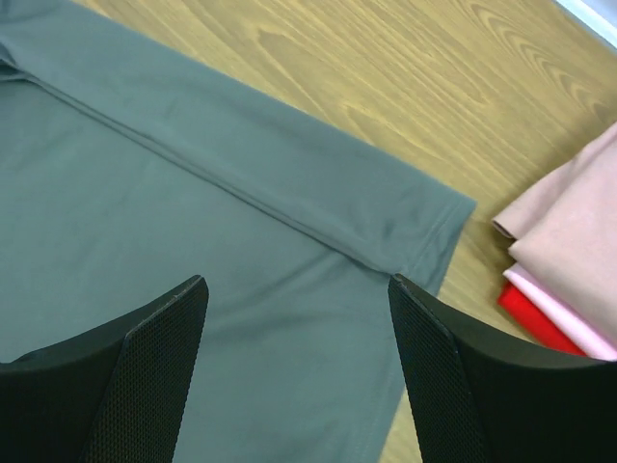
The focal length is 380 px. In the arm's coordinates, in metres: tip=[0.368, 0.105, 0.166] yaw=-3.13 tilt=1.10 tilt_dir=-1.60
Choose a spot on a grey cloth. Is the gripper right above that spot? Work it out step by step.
Grey cloth: at (152, 173)
Spot straight below the gripper: (288, 302)
Error right in the image ≈ -0.111 m
Error up in the image ≈ 0.103 m
Image right, in the arm's axes = (cos(yaw), sin(yaw)) = (cos(-3.13), sin(-3.13)) = (-1.000, -0.012)
Image up, in the arm's axes = (-sin(yaw), cos(yaw)) = (0.012, -1.000)
Move = error right × image right + error up × image up = -0.111 × (-1.000, -0.012) + 0.103 × (0.012, -1.000) = (0.112, -0.102) m
New position = tip + move = (0.368, 0.105) + (0.112, -0.102) = (0.480, 0.003) m
Distance to move = √(0.112² + (-0.102)²) = 0.151 m
Lined up (within 0.02 m)? 0.151 ≥ 0.02, so no
